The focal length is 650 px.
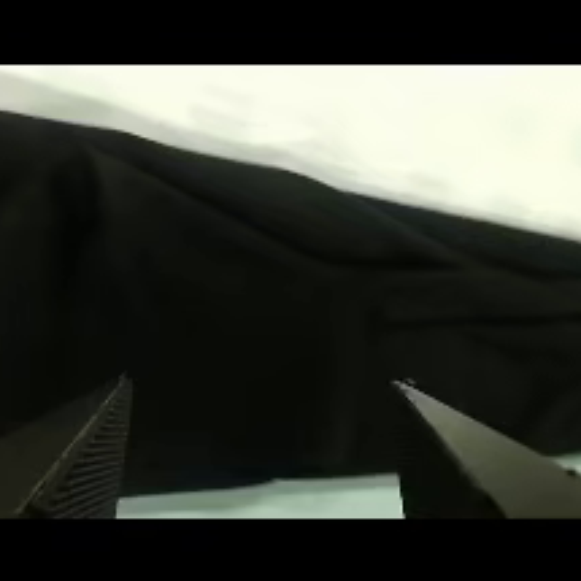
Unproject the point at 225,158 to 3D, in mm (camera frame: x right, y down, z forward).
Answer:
(-36, -73, 361)

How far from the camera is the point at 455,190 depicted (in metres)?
0.451

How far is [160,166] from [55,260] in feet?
0.248

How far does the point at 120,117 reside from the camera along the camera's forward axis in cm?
33.2

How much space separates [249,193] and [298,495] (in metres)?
0.176

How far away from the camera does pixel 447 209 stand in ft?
1.465

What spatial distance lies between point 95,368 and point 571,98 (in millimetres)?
418

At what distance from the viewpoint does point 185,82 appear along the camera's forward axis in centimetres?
35.1

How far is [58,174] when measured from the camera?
1.012 ft

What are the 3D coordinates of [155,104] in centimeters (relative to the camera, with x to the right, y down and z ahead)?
(-7.1, -9.8, 34.2)

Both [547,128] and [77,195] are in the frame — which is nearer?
[77,195]

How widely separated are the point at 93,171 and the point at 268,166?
103 millimetres

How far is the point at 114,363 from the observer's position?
31.6 centimetres

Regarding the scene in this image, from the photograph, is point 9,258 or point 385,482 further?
point 385,482

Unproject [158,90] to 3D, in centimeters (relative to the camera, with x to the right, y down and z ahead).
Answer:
(-7.0, -10.6, 34.3)

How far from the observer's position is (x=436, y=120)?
443mm

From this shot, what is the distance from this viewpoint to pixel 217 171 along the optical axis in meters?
0.353

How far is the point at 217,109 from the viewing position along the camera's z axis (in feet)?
1.183

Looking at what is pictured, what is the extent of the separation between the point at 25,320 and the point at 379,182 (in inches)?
9.11

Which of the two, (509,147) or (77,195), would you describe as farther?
(509,147)

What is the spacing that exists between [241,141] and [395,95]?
0.120 meters
